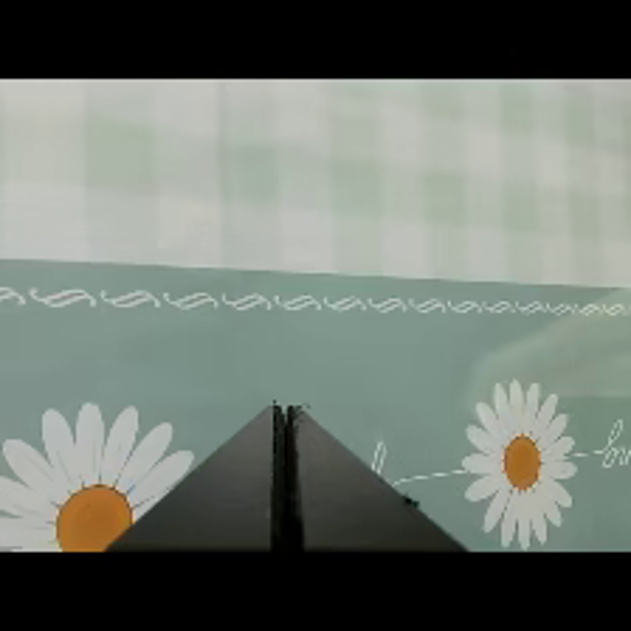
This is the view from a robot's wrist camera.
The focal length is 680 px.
Compute the depth of point column 443, row 291 in camera coordinates. Answer in inches. Reply in plain English.
=> It's roughly 18.5 inches from the lens.
For point column 598, row 452 and point column 429, row 471, which is farther from the camera? Reply in plain English.
=> Point column 598, row 452 is more distant.
From the camera, how far is point column 519, row 395? Answer in inches. Reply in plain English.
=> Its depth is about 19.6 inches.
What is the depth value of point column 423, row 466? Answer in inches. Reply in plain English.
=> Its depth is about 17.6 inches.
